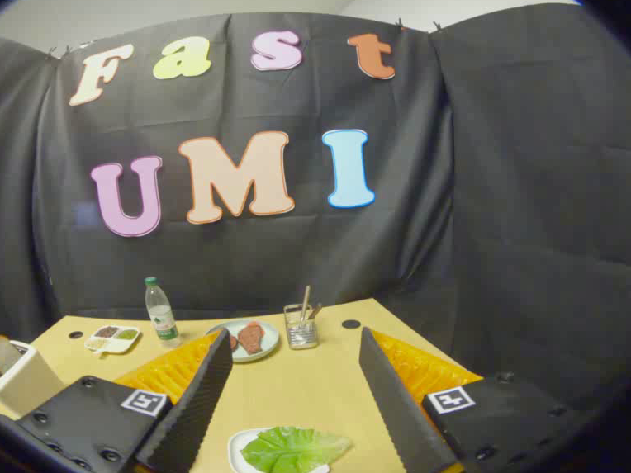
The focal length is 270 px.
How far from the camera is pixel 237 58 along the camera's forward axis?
0.794 meters

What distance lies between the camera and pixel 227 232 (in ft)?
2.980

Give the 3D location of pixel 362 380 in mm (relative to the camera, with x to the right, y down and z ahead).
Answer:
(108, 364, 514)

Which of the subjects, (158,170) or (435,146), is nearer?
(158,170)

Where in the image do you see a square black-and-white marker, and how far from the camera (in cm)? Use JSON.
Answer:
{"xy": [143, 402], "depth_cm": 5.8}

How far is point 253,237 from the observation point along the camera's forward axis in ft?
3.047

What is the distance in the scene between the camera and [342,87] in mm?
901

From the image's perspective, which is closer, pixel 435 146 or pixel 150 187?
pixel 150 187

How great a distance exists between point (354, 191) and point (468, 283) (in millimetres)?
634

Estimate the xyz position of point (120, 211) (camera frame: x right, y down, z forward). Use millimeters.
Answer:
(-723, -101, 820)

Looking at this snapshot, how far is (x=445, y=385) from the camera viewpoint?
0.083 m

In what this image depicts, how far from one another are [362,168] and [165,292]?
924 mm

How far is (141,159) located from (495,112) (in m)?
1.298

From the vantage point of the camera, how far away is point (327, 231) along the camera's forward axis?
3.215 feet

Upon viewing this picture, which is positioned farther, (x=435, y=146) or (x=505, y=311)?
(x=435, y=146)

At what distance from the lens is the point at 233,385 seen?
492 millimetres

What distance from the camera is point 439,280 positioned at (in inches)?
41.65

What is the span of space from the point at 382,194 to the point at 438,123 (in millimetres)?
440
